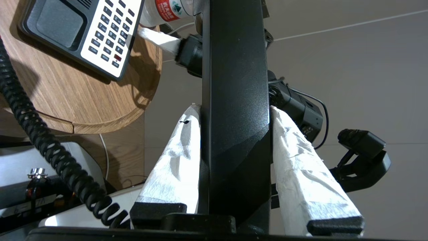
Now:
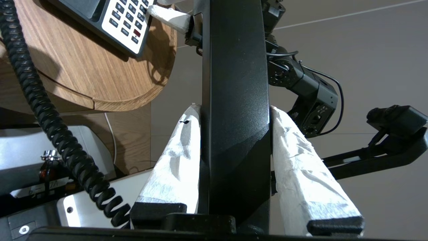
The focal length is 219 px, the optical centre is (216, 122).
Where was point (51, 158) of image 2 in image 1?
[38, 176]
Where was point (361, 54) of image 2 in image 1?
[347, 66]
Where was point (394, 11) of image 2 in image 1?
[376, 25]
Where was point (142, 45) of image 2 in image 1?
[123, 69]
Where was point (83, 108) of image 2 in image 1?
[62, 132]
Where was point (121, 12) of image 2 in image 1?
[101, 39]
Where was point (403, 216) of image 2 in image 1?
[393, 227]
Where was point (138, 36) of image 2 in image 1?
[119, 60]
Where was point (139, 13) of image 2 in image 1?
[119, 39]
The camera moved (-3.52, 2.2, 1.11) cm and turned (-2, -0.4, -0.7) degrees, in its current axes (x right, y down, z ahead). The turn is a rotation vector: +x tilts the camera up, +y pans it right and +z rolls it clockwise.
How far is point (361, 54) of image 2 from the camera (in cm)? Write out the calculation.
Same point in image 1: (347, 66)
Lens distortion: small
Without the rotation = (347, 66) rotated by (2, 0.4, 0.7) degrees = (351, 59)
Shift in x = 351 - 361 = -10 px
Pixels from centre = 351 - 216 = 135 px
Depth = (focal length · move right - pixels from centre · move ahead) / shift = (219 · (-3.52) - 135 · 1.11) / (-10) = (-770.88 - 149.85) / (-10) = -920.73 / (-10) = 92.1 cm
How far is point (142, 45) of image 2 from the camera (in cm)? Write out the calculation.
Same point in image 1: (123, 69)
Lens distortion: small
Without the rotation = (123, 69) rotated by (2, 0.4, 0.7) degrees = (125, 60)
Shift in x = 125 - 142 = -17 px
Pixels from centre = 125 - 216 = -91 px
Depth = (focal length · move right - pixels from centre · move ahead) / shift = (219 · (-3.52) - (-91) · 1.11) / (-17) = (-770.88 - (-101.01)) / (-17) = -669.87 / (-17) = 39.4 cm
